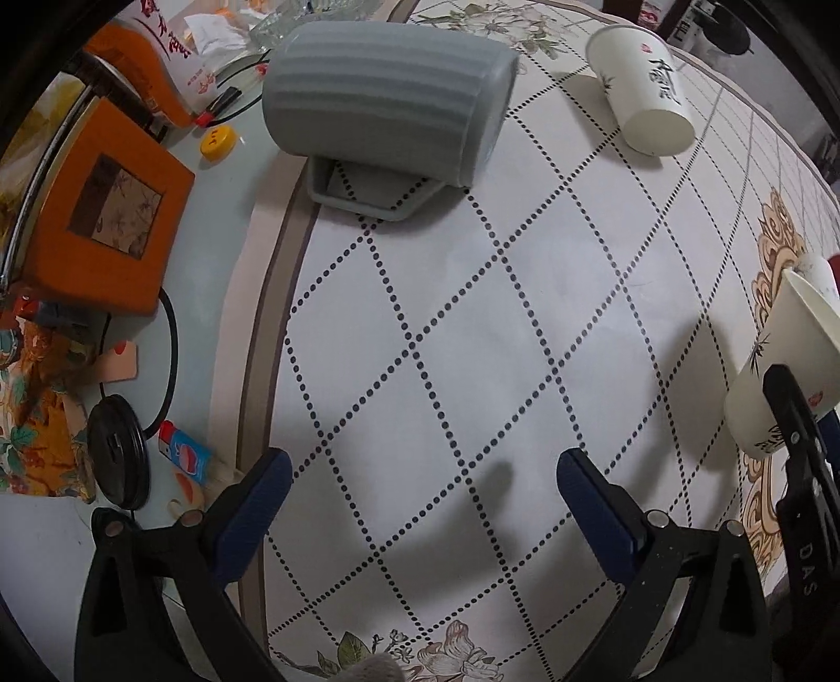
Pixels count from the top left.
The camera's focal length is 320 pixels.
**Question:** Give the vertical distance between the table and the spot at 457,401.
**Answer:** 0.0 inches

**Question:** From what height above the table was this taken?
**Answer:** 5.6 inches

